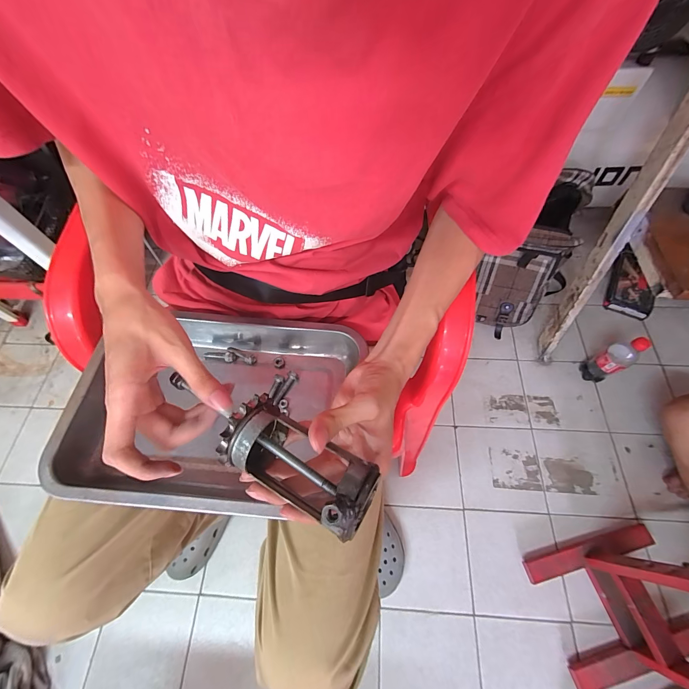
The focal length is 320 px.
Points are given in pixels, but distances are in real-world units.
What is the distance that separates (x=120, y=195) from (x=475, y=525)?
3.079 ft

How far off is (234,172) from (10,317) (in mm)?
1340

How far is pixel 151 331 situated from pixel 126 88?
166 millimetres

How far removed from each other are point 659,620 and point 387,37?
3.395ft

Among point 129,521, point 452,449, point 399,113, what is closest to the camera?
point 399,113

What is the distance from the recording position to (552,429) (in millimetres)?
905

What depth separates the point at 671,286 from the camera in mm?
605

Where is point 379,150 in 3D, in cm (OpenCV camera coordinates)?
(2.5, -13.5, 22.6)

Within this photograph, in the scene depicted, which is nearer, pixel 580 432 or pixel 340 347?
pixel 340 347

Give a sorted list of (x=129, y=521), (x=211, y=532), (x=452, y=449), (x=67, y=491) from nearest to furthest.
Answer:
(x=67, y=491), (x=129, y=521), (x=211, y=532), (x=452, y=449)

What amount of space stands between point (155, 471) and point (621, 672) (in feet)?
3.350

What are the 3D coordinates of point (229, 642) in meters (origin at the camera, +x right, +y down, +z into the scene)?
(-0.258, 0.667, 0.725)

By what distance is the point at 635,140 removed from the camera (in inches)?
34.23

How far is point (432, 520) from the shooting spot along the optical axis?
81.9 cm

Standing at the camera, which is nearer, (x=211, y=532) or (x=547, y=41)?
(x=547, y=41)

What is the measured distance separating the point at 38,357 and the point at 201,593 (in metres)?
0.921

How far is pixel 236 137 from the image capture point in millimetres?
223

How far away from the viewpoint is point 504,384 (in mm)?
968

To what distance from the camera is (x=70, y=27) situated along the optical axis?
19.3cm

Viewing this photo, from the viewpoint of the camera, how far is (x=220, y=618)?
740mm

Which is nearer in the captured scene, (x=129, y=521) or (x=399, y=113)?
(x=399, y=113)

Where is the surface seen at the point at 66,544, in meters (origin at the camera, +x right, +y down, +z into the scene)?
(-0.273, 0.197, 0.317)

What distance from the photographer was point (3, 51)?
21.2cm
